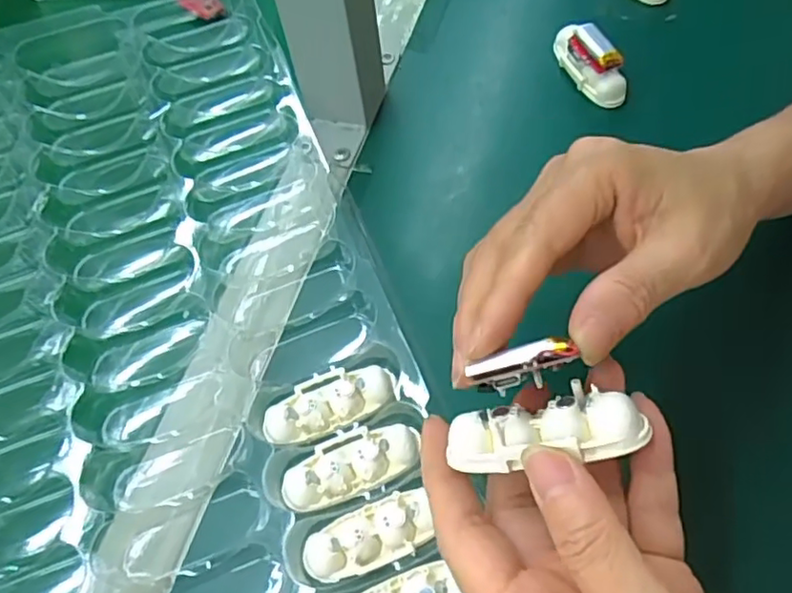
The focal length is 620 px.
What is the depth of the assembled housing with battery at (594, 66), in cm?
37.3
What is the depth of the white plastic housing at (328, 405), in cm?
29.0
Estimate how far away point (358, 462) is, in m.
0.271
